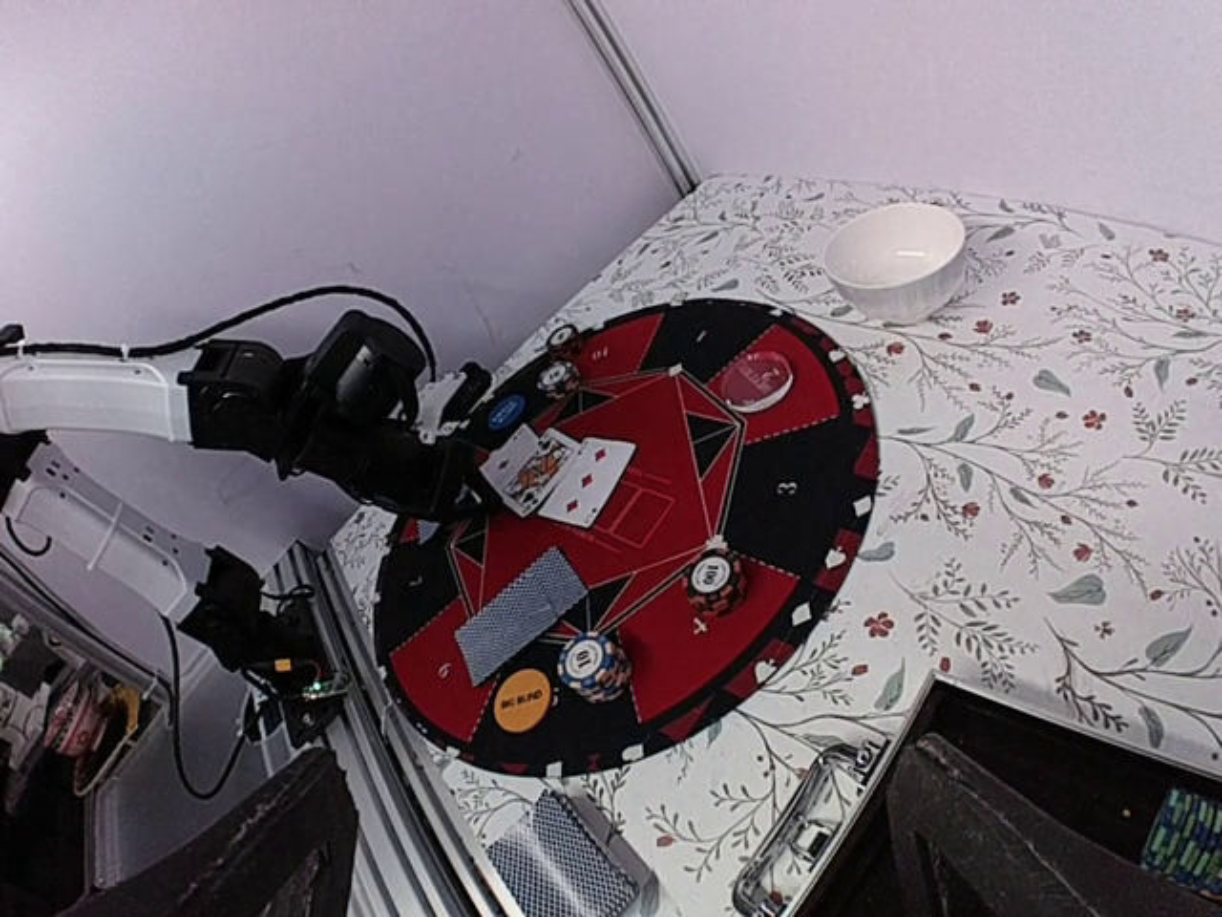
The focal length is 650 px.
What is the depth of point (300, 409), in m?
0.425
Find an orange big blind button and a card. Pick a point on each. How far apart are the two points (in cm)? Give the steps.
Orange big blind button: at (524, 698), depth ≈ 43.4 cm
Card: at (579, 497), depth ≈ 54.6 cm
Difference across the image ≈ 13.9 cm
Depth difference = 54.6 - 43.4 = 11.2 cm
Distance = sqrt(difference across the image^2 + depth difference^2) = sqrt(13.9^2 + 11.2^2) = 17.9 cm
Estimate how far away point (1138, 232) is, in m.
0.406
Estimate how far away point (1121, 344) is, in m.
0.362
